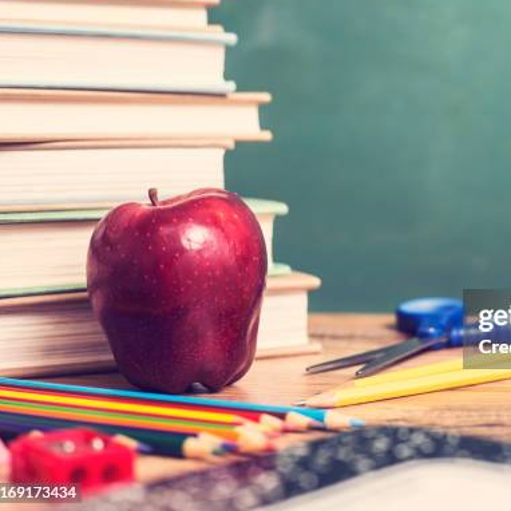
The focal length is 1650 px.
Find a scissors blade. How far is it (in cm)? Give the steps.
Location: (352, 359)
Endpoints: (307, 372), (407, 341)
Apparent size = √((407 - 307)² + (372 - 341)²) = 105 px
True size ≈ 4.8 cm
Distance = focal length · true size / apparent size = 1650 · 4.8 / 105 = 75.4 cm
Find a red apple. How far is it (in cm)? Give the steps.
Location: (178, 288)
Endpoints: (178, 197), (181, 392)
Apparent size = √((181 - 178)² + (392 - 197)²) = 195 px
True size ≈ 8.1 cm
Distance = focal length · true size / apparent size = 1650 · 8.1 / 195 = 68.5 cm
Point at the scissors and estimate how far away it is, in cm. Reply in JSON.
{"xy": [424, 335], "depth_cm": 81.0}
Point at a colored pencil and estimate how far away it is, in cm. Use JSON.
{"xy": [206, 403], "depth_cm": 64.3}
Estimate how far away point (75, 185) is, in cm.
73.2
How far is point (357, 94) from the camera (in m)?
0.93
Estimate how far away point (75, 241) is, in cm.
72.6
